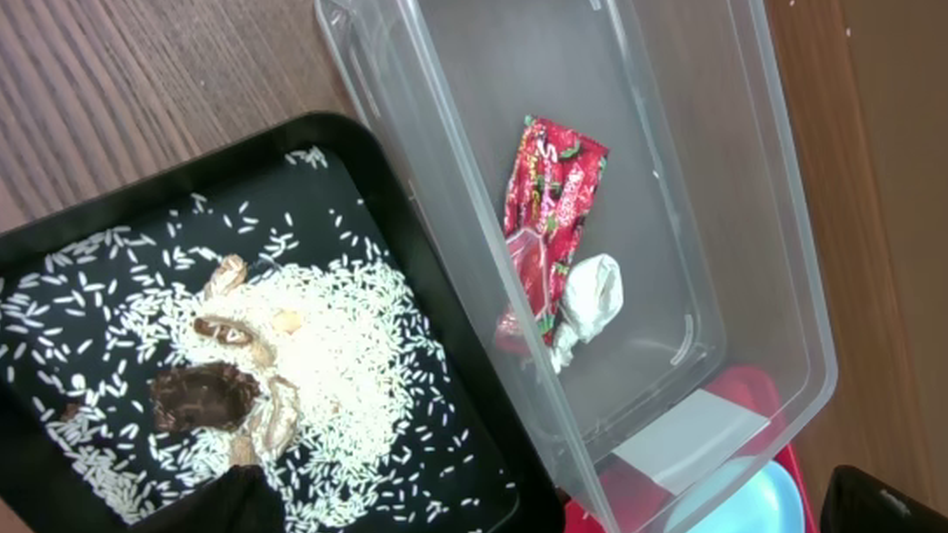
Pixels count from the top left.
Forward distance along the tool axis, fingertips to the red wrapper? Approximately 26.5 centimeters
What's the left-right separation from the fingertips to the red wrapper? Right by 0.5 centimeters
